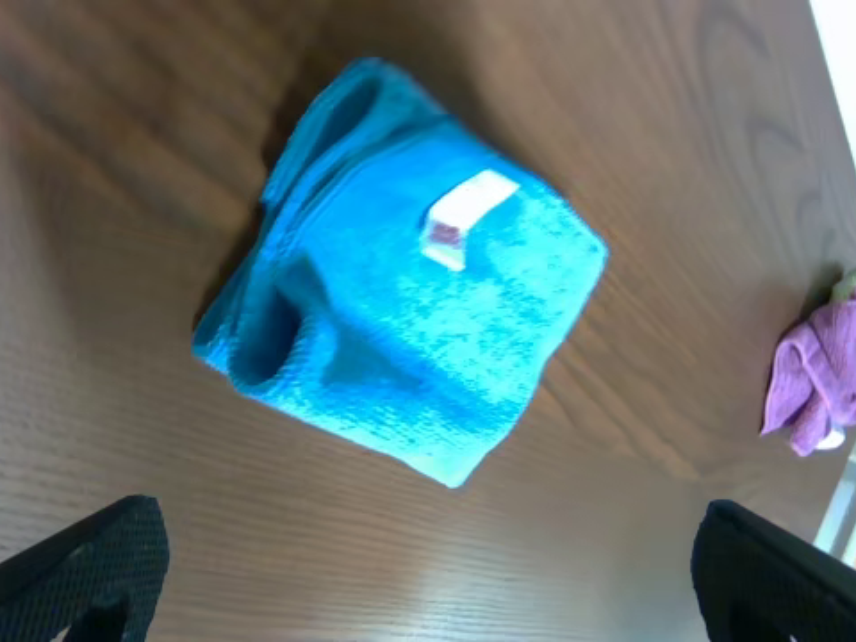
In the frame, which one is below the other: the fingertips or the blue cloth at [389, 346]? the fingertips
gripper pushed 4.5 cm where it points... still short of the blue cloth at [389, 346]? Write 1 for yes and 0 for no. 1
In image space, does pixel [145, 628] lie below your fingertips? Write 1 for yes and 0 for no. 1
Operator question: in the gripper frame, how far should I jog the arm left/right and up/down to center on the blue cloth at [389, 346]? 1.1 cm to the left / 2.4 cm down
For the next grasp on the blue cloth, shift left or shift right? left
